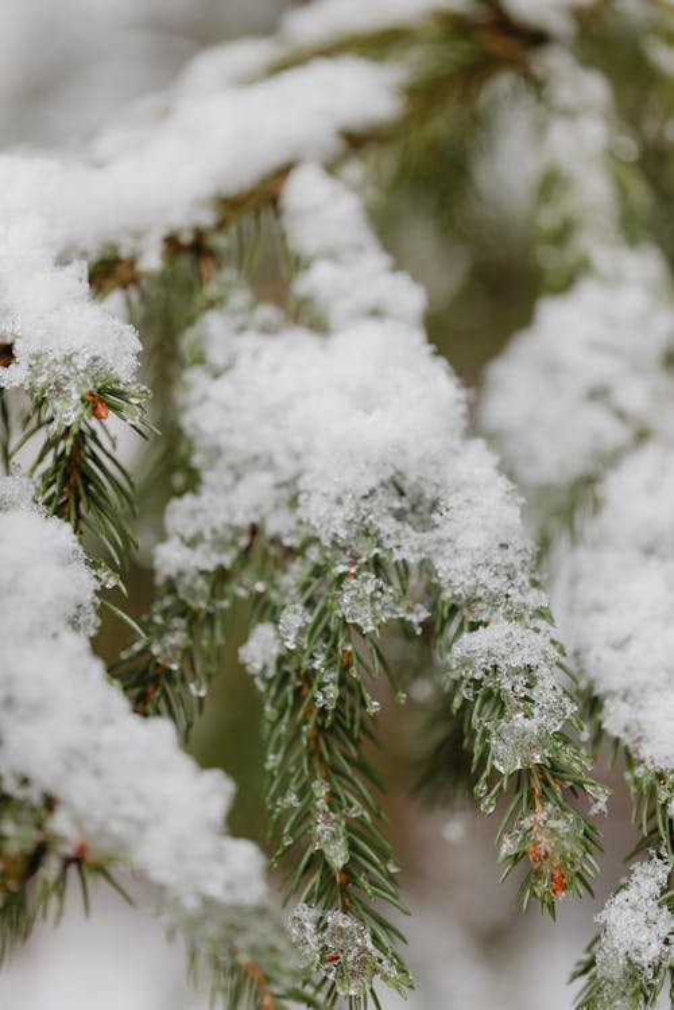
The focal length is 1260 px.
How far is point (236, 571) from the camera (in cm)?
31.7
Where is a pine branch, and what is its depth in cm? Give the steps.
Position in the image: (523, 783)
Edge pixels: (445, 605), (577, 896)
Apparent span = sqrt((577 - 445)^2 + (896 - 605)^2) = 320 px
Physical span ≈ 7.0 cm
Distance from the camera = focal length * physical span / apparent span = 1260 * 7.0 / 320 = 27.6 cm
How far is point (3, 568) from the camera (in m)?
0.265
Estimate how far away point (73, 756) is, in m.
0.246
